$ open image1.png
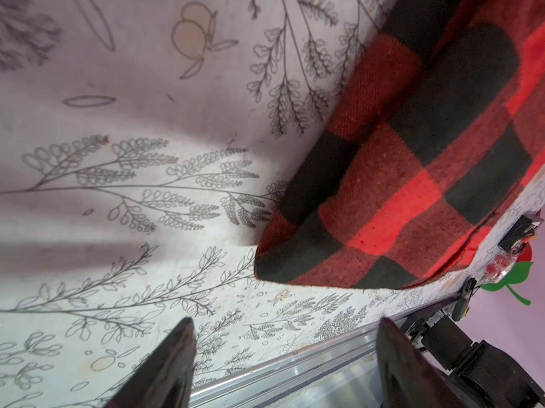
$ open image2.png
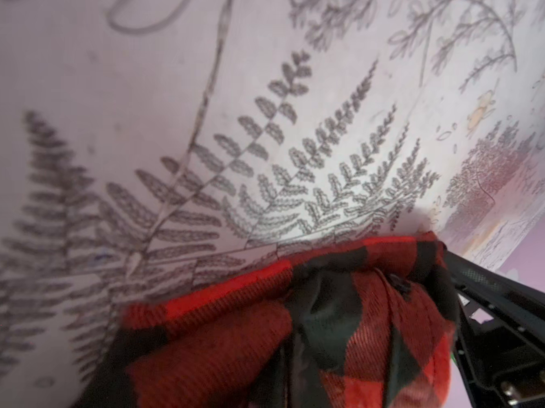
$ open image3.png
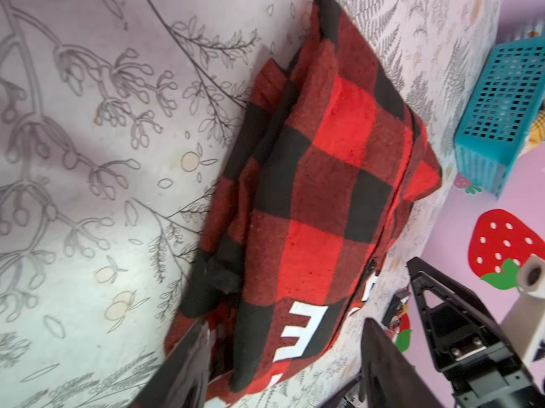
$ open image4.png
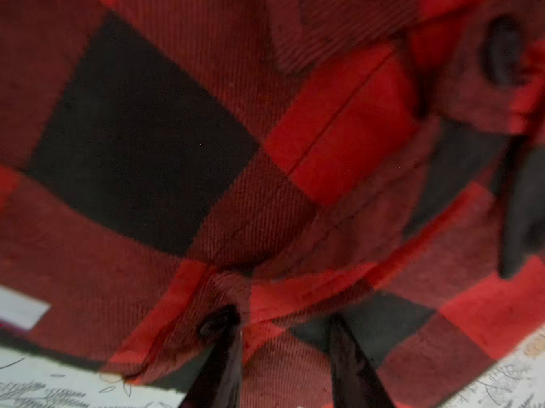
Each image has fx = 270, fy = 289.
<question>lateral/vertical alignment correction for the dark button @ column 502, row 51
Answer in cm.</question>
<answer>4.9 cm right and 8.3 cm up to line up with the dark button @ column 502, row 51.</answer>
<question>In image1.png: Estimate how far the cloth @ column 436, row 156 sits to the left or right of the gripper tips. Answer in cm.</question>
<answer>Approximately 5.2 cm right.</answer>
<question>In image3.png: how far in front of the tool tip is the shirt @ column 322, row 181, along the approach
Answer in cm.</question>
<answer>6.2 cm forward.</answer>
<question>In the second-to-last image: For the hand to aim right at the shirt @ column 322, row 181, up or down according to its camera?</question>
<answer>The answer is up.</answer>
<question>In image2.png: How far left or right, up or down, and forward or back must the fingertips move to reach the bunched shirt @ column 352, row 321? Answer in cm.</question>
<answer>2.2 cm right, 0.3 cm up and 0.1 cm back to get there.</answer>
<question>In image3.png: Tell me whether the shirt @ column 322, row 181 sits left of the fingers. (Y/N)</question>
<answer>N.</answer>
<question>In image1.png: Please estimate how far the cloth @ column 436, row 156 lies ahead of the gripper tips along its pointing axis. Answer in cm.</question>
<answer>2.5 cm more.</answer>
